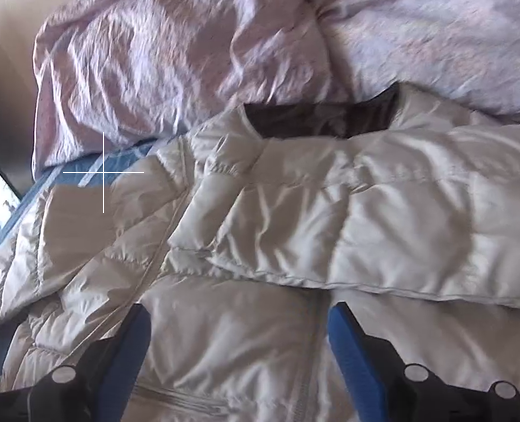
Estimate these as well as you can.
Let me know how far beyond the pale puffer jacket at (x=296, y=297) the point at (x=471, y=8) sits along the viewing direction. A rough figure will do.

approx. 42 mm

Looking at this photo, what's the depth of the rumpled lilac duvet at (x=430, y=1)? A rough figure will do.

approx. 297 mm

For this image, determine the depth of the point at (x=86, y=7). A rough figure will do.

approx. 433 mm

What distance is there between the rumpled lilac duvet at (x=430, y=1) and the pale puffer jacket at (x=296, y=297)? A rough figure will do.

approx. 369 mm

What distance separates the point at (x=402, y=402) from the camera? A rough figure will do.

approx. 66 mm

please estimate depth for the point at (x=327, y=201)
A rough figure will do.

approx. 245 mm

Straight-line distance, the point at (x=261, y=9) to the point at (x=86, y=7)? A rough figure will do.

approx. 327 mm

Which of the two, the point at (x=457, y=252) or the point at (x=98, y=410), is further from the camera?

the point at (x=457, y=252)

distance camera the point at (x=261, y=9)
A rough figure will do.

approx. 354 mm

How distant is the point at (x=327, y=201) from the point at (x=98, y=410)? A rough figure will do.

approx. 211 mm

